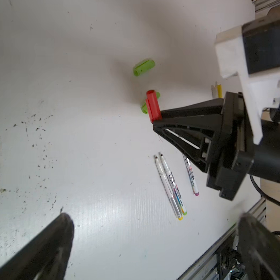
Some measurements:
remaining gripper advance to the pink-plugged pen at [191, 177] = 21 cm
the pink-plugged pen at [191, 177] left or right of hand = right
